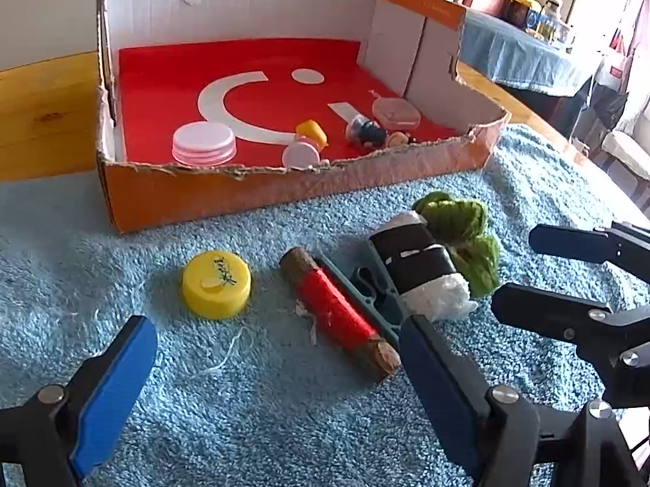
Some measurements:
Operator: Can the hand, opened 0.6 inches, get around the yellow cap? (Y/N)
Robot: N
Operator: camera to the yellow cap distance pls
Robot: 5.8 inches
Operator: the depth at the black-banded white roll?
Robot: 6.4 inches
